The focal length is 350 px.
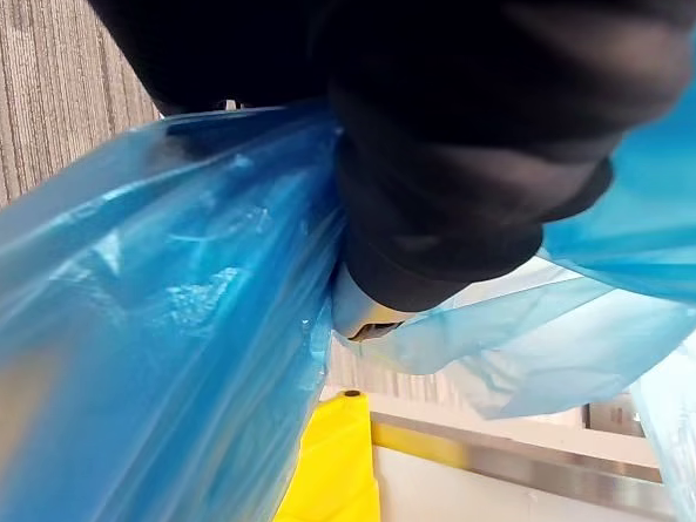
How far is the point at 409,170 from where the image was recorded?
62 millimetres

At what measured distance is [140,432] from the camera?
6.8cm

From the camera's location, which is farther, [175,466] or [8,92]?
[8,92]

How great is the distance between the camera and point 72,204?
7.0 cm

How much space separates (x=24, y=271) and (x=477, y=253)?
0.086 metres

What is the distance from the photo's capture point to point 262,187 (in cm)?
8.4

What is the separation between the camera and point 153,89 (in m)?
0.086

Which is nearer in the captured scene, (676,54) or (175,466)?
(676,54)

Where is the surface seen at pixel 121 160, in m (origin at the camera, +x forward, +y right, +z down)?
(0.077, -0.048, -0.021)

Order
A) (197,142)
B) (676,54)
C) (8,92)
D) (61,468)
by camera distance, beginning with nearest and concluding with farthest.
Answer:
(676,54)
(61,468)
(197,142)
(8,92)

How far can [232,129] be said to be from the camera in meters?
0.087

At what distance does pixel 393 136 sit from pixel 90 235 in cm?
6.3

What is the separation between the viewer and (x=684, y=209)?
7.9 centimetres

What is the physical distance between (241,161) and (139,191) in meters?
0.022

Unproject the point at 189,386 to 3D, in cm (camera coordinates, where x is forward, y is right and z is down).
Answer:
(7.5, -3.3, 2.7)

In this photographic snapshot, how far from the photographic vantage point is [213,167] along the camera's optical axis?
8.3cm

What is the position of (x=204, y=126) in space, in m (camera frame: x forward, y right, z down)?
(0.086, -0.034, -0.032)

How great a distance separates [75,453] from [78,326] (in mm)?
23

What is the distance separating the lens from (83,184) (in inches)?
2.87

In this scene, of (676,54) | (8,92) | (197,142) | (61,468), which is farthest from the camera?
(8,92)

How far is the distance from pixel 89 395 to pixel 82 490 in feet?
0.053

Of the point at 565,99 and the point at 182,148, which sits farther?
the point at 182,148

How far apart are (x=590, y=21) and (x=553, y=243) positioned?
8.5 centimetres
